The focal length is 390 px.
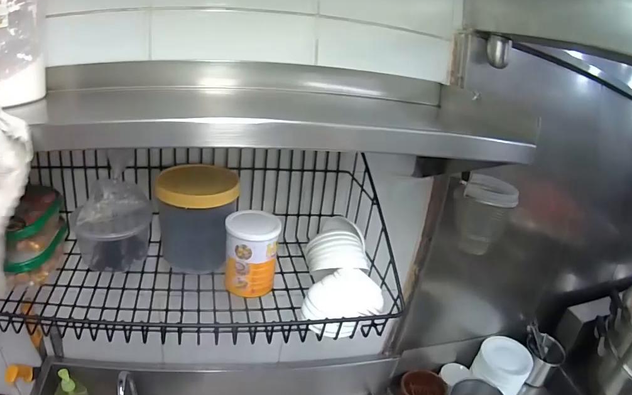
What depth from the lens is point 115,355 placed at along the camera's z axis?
817 millimetres

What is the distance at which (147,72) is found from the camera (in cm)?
71.0

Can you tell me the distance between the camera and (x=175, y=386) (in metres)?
0.874

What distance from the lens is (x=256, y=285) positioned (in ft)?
1.961

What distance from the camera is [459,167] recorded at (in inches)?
32.91

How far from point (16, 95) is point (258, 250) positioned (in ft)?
1.476

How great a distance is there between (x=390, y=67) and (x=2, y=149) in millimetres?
671

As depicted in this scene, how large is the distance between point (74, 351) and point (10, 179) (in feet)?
2.284

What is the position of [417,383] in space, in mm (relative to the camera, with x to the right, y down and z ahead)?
(333, 538, 1038)

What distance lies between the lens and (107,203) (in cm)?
57.2

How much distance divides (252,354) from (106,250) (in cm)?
49.4

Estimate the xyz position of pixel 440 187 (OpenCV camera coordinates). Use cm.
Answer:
(28.9, -2.4, 86.5)

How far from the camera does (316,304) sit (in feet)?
1.858

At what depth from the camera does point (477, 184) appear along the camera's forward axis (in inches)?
28.61

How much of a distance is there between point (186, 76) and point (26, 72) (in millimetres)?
338

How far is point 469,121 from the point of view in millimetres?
775

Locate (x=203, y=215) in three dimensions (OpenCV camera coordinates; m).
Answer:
(-0.186, 0.031, 0.623)
